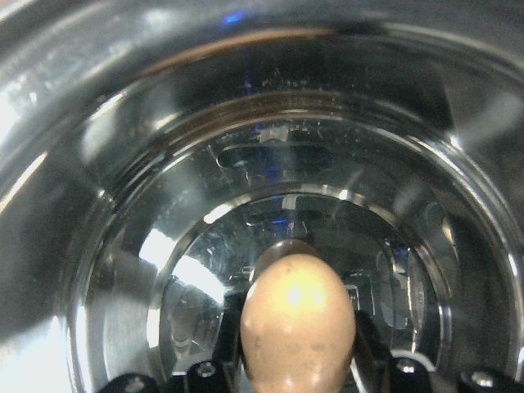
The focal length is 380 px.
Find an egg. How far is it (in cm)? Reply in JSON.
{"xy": [297, 319], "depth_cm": 11.9}
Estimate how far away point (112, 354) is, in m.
0.161
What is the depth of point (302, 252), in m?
0.162
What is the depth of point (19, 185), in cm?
9.4
